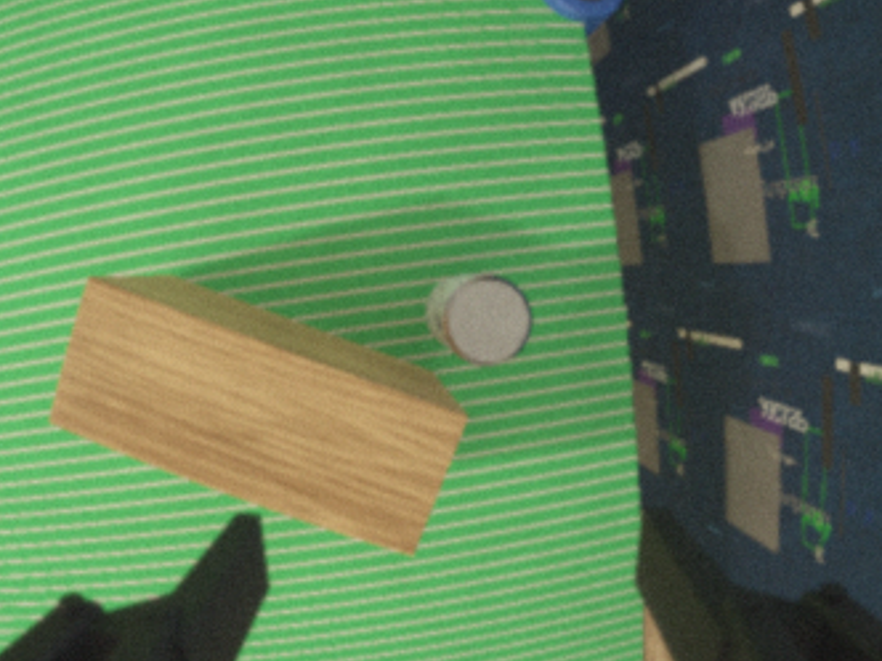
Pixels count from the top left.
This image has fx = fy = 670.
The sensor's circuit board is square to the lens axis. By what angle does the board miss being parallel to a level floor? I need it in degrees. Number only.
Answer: 9
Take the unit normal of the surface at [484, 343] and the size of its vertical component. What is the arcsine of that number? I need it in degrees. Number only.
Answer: 90
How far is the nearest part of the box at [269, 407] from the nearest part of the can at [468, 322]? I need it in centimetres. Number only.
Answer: 2.6
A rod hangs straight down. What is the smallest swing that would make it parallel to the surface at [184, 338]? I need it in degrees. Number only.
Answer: 90
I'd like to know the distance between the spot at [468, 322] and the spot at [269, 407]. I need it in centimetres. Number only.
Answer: 15.8
